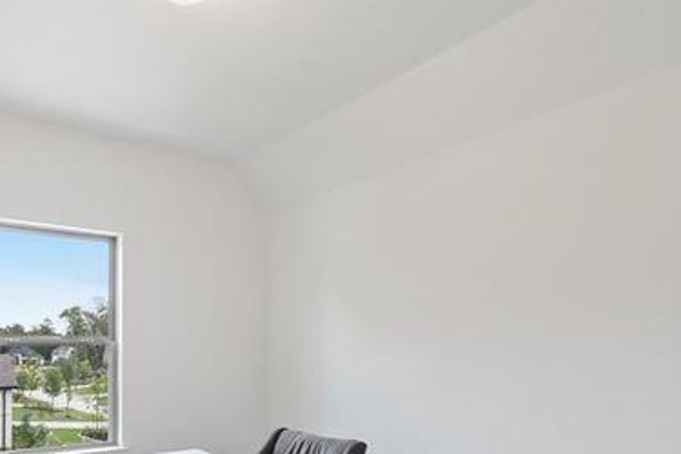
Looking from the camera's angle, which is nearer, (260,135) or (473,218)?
(473,218)

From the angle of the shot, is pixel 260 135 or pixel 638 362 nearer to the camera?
pixel 638 362

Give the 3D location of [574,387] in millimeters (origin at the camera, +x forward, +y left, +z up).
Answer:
(2816, -1056, -775)

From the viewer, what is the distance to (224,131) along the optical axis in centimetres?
399

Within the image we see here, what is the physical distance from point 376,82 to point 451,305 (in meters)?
1.26

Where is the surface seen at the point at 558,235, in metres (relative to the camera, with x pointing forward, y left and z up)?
(3.01, -0.99, -0.09)

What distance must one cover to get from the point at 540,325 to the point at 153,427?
8.33 ft

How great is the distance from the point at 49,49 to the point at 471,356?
8.52 ft

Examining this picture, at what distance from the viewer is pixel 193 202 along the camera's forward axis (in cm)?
434

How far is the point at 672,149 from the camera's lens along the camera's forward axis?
2.70 m

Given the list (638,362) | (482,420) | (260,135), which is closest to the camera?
(638,362)

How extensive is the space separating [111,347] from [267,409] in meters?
1.34

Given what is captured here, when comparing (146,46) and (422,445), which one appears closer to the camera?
(146,46)

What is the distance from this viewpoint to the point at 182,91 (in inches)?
133

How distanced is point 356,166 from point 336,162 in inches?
5.6

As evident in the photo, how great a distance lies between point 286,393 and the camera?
434 cm

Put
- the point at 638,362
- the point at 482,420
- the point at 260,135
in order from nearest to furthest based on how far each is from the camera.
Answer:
the point at 638,362, the point at 482,420, the point at 260,135

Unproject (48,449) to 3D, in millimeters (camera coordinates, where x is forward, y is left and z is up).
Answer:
(3387, 1880, -1420)

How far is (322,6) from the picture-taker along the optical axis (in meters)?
2.66

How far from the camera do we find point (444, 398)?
3.33 m

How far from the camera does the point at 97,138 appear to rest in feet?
12.8

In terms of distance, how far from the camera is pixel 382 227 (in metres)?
3.86

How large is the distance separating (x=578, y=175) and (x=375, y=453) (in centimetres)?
195
